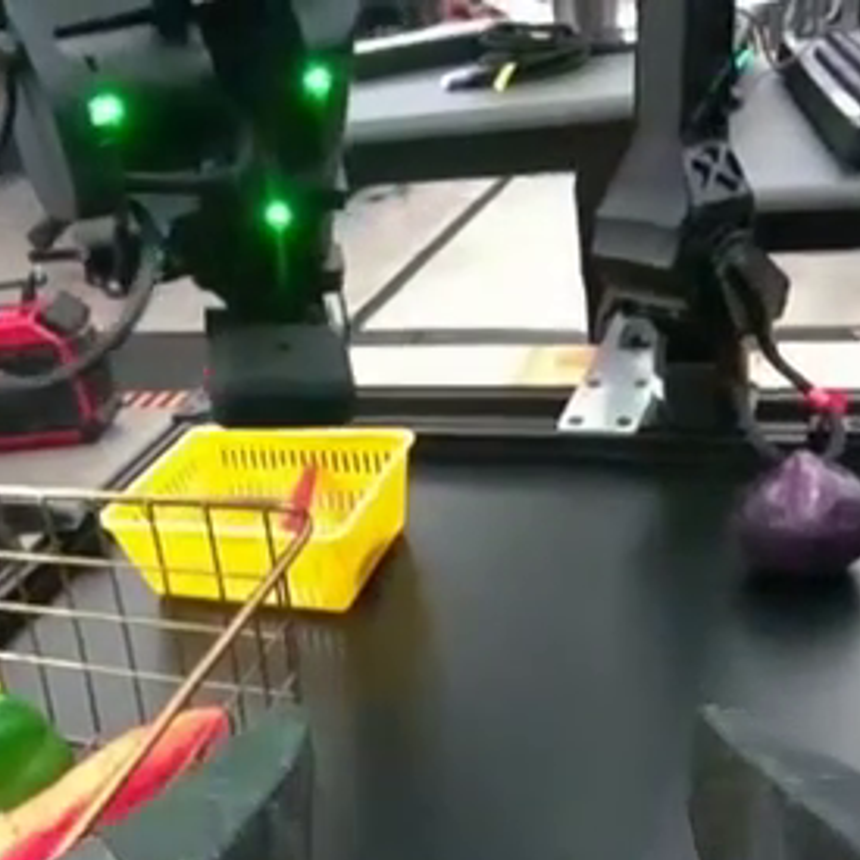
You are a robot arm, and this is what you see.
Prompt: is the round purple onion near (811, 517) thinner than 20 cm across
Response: yes

